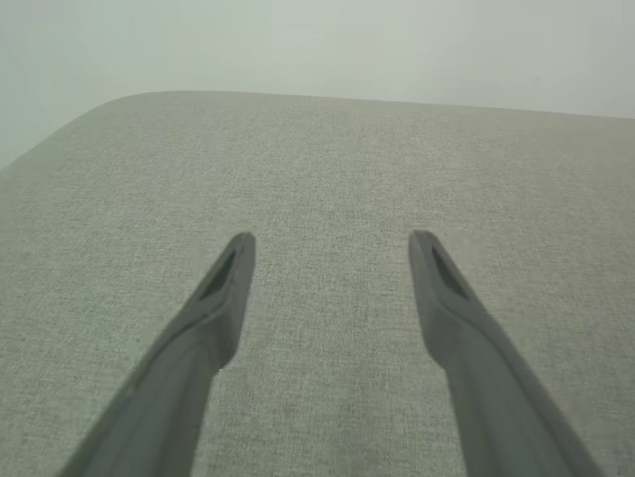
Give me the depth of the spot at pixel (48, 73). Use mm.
651
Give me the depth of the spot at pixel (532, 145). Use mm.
351
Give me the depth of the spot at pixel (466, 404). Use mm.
73
